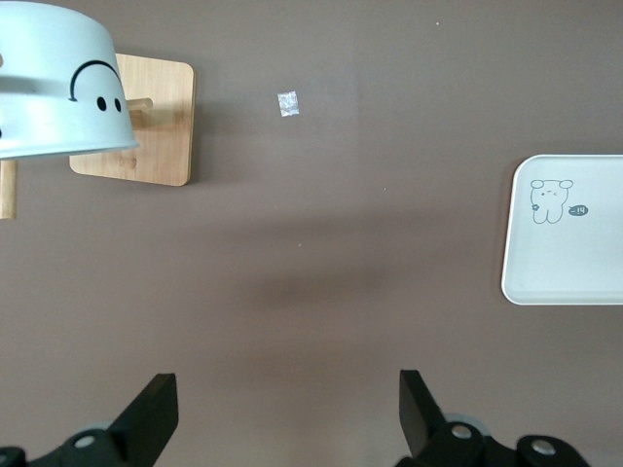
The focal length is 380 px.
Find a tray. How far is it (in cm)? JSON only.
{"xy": [563, 257], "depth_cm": 55.0}
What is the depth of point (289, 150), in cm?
51.8
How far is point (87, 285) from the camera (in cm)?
56.1
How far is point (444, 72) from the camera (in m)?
0.496
